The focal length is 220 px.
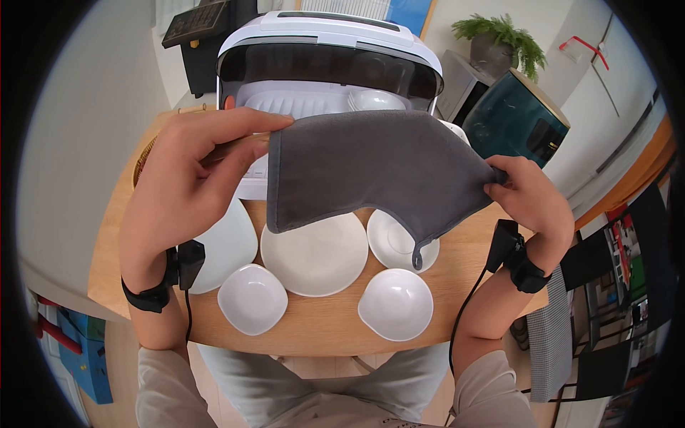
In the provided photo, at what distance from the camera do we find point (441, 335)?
0.320 m

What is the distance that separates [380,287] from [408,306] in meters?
0.054

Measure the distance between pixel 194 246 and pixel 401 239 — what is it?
0.337 meters

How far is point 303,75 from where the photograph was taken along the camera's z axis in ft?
1.512

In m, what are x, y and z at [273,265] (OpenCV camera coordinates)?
(-0.119, 0.071, 0.321)

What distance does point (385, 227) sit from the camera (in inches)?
15.74

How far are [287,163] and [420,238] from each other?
0.239 metres

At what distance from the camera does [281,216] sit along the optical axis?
0.188 metres

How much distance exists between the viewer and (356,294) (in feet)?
1.112

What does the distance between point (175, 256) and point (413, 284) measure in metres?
0.319

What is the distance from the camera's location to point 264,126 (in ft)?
0.426

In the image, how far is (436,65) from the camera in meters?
0.262

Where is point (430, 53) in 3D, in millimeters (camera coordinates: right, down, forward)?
(124, -260, 252)

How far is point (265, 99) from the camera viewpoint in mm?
442

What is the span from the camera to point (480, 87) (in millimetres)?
558

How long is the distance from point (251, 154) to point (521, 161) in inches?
9.98

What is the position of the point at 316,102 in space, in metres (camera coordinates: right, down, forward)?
(-0.080, -0.275, 0.461)
